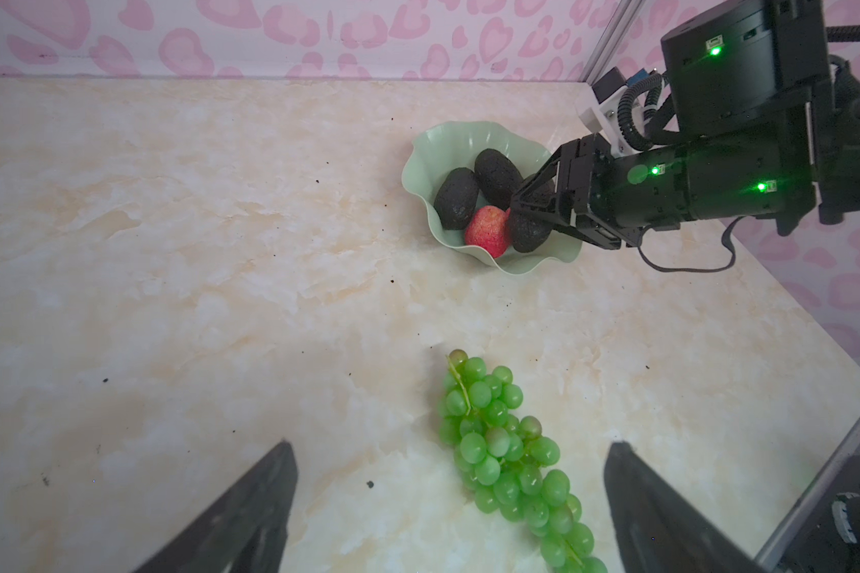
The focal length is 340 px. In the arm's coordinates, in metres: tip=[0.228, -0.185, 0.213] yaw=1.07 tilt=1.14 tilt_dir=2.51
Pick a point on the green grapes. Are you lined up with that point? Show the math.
Green grapes: at (512, 458)
Where the gripper would land if lowered vertically: (371, 518)
Gap right in the image ≈ 0.094 m
Gap up in the image ≈ 0.031 m
Image right, in the arm's axes = (cos(yaw), sin(yaw)) = (cos(1.07), sin(1.07)) = (0.480, 0.877)
Image up, in the arm's axes = (-sin(yaw), cos(yaw)) = (-0.877, 0.480)
Move = gap right × image right + gap up × image up = 0.094 × (0.480, 0.877) + 0.031 × (-0.877, 0.480) = (0.018, 0.097) m
New position = tip + move = (0.228, -0.185) + (0.018, 0.097) = (0.246, -0.088) m
Length of the move = √(0.018² + 0.097²) = 0.099 m
Lined up (within 0.02 m)? 0.099 ≥ 0.02, so no
